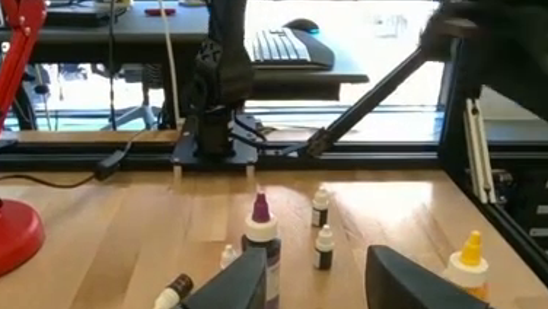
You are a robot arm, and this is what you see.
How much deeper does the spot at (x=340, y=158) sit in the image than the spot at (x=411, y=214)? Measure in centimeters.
roughly 12.9 centimetres
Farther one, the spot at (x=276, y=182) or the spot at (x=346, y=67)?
the spot at (x=346, y=67)
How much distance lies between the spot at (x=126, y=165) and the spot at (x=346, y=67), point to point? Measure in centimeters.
roughly 79.3 centimetres
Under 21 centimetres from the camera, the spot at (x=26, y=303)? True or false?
false
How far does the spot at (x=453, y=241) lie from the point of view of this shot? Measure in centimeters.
roughly 55.4 centimetres
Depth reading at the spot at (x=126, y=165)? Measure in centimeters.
roughly 72.3 centimetres
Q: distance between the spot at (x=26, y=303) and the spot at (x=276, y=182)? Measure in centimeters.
roughly 36.4 centimetres
